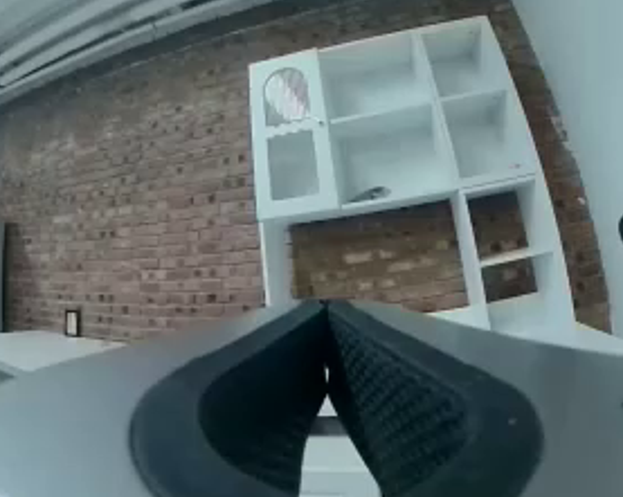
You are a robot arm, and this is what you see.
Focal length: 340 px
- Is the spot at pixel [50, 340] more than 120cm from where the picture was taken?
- yes
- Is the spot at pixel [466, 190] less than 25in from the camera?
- no
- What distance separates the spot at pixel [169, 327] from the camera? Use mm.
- 1692mm
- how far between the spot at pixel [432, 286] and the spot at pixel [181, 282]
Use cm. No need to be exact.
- 117cm
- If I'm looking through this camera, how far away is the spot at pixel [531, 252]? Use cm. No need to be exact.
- 106cm
